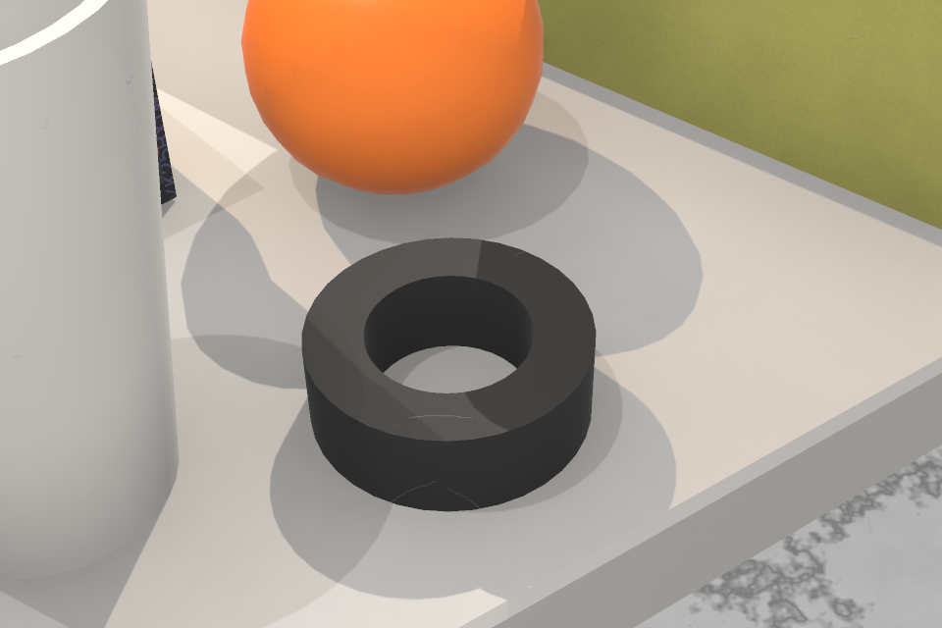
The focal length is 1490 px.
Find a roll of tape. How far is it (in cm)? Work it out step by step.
Pixel: (455, 430)
Edge pixels: (305, 374), (593, 374)
Span in pixels = 593 - 305 = 288 px
Physical span ≈ 5.2 cm
Depth = focal length × physical span / span in pixels = 1490 × 5.2 / 288 = 26.9 cm
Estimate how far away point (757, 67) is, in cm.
33.7
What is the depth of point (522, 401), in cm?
26.6
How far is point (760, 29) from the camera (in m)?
0.331
